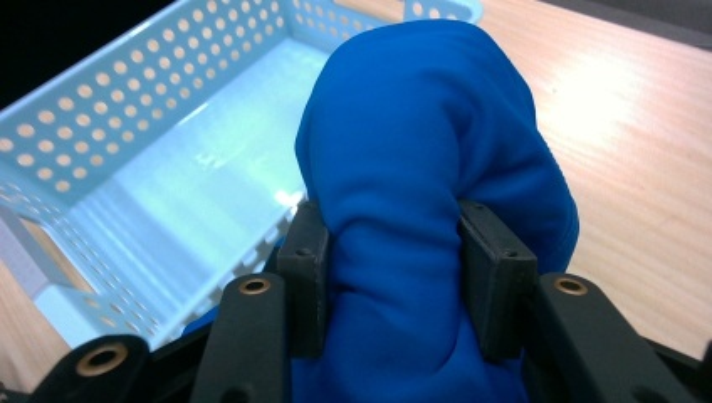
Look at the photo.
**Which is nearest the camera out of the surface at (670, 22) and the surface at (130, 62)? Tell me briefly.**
That would be the surface at (130, 62).

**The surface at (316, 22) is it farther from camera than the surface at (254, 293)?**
Yes.

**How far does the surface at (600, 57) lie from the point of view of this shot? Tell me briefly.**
319 millimeters, roughly.

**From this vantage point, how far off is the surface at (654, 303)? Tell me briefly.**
I'd estimate 212 millimeters.

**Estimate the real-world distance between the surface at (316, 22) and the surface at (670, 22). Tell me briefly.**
Close to 1395 millimeters.

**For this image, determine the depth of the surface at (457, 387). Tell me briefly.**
It's about 67 millimeters away.

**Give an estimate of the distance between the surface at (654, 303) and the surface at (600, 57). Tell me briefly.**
I'd say 219 millimeters.

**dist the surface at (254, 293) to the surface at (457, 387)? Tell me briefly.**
Just about 41 millimeters.

